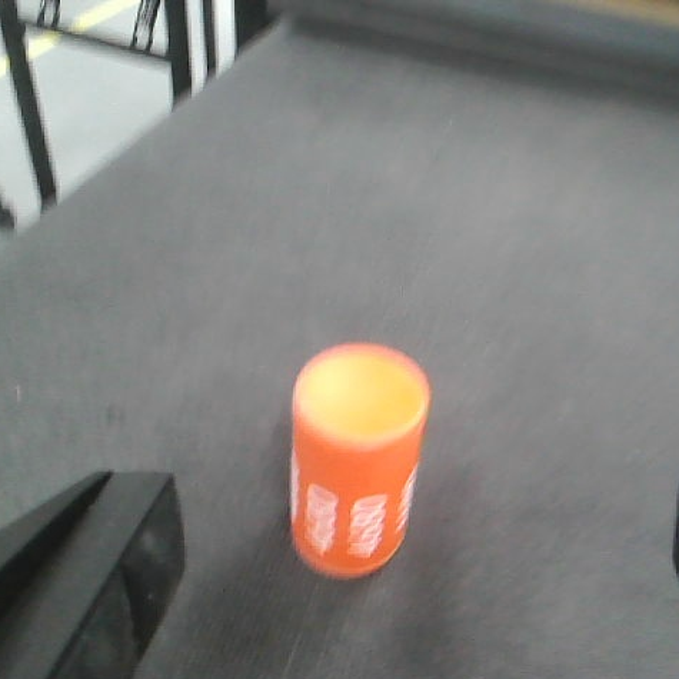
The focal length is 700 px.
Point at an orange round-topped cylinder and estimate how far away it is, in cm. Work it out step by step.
Position in the image: (362, 393)
Endpoints: (293, 449), (415, 471)
Span in pixels = sqrt((415 - 293)^2 + (471 - 449)^2) = 124 px
Actual span ≈ 4.5 cm
Distance from the camera = focal length * actual span / span in pixels = 700 * 4.5 / 124 = 25.4 cm
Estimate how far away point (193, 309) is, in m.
0.376
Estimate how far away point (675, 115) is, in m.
0.649
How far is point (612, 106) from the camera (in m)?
0.645
